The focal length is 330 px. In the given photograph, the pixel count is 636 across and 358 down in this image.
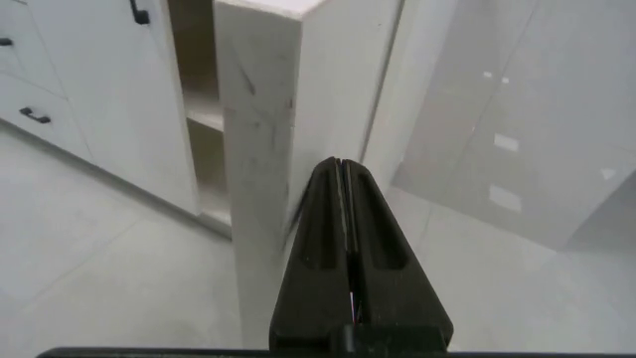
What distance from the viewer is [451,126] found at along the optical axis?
3.273 ft

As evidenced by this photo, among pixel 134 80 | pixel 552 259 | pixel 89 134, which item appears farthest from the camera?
pixel 552 259

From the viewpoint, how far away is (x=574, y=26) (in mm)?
762

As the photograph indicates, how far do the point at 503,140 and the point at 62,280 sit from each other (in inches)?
50.11

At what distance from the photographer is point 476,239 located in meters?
1.14

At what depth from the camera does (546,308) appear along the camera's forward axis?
0.96 m

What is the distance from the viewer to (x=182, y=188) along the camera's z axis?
815 mm

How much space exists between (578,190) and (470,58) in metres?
0.50

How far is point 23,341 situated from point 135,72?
64.8cm

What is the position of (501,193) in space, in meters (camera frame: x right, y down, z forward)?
(0.598, 0.043, 1.031)

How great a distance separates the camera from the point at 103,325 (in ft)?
2.52

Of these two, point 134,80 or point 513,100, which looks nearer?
point 134,80

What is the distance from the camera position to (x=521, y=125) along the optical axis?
90.8 cm

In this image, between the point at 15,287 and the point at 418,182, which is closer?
the point at 15,287

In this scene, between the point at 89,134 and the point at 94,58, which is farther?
the point at 89,134

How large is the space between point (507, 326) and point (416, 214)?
1.461 feet

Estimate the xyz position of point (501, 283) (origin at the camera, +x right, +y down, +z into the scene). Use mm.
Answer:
(585, 325, 1008)

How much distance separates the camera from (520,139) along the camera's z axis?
926 millimetres

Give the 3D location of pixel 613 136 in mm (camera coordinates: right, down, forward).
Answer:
(780, -113, 834)

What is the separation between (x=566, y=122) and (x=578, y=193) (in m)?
0.22

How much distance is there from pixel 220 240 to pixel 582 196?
108.0 cm

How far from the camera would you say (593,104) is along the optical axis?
32.22 inches

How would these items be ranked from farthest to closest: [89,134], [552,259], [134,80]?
[552,259] > [89,134] > [134,80]
